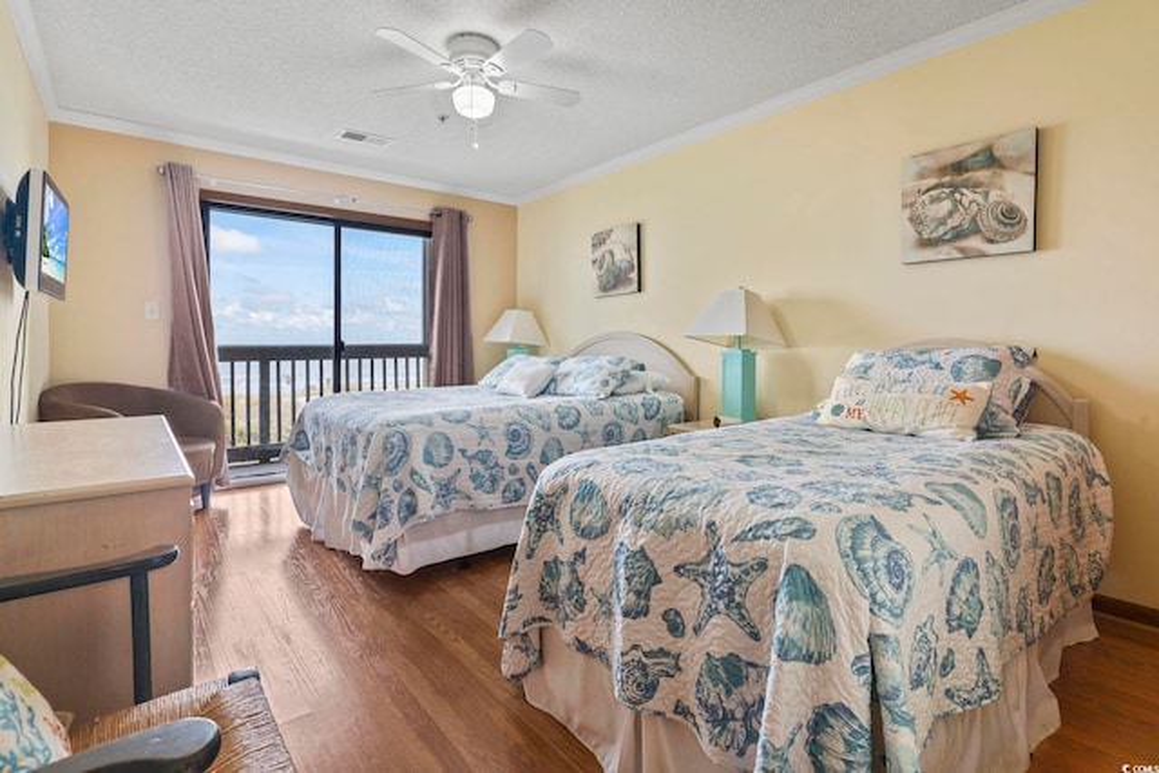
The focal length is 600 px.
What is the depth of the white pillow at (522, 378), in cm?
377.1
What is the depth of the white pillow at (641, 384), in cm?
376.0
